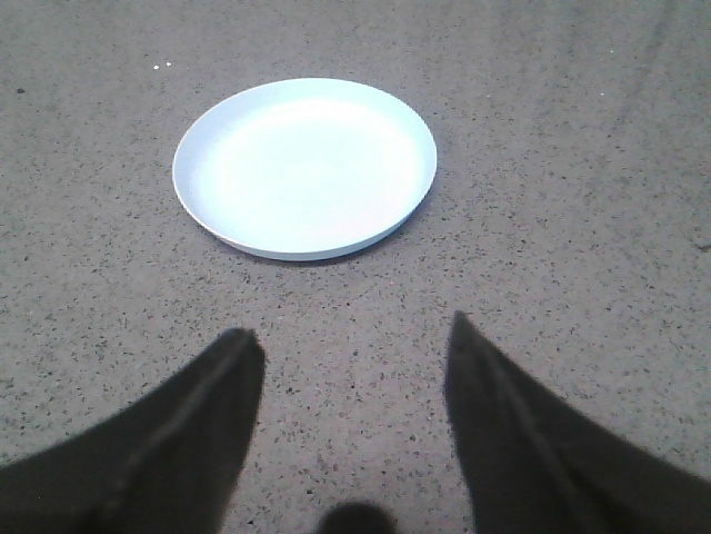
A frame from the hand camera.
Camera distance of the spot at pixel [262, 439]? Report lengths in cm. Round it. Digits only.
27
i need the depth for the spot at pixel [124, 383]
Report lengths in cm. Round it. Digits only.
29
Where along the depth axis is the spot at pixel [677, 497], counting from the camera? Report lengths in cm. Round it. Digits only.
6
Is the spot at pixel [426, 461] or the spot at pixel [498, 356] the nearer one?
spot at pixel [498, 356]
How far does the camera sit from the spot at pixel [428, 114]? Report lengths in cm. Round it. Digits only.
45
how far is the spot at pixel [426, 461] from the spot at pixel [262, 439] in real life
Report lengths in cm. Round it. Digits only.
8
Compute the norm of the vector from the spot at pixel [498, 356] to the spot at pixel [677, 497]. Report lengths in cm. Round it. Digits only.
4
